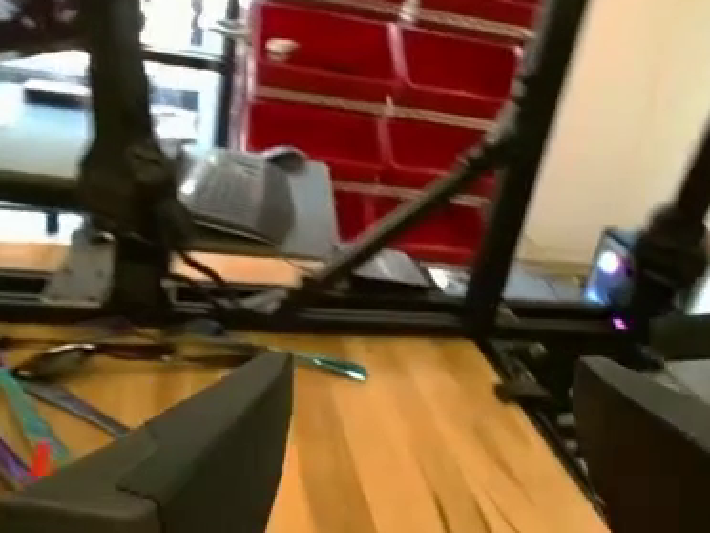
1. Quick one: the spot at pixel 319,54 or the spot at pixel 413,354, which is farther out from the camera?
spot at pixel 319,54
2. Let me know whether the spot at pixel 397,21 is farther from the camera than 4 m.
No.
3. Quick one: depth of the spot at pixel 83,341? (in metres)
0.559
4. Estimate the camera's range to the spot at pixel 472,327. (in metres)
0.693
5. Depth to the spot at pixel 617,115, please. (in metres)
2.841
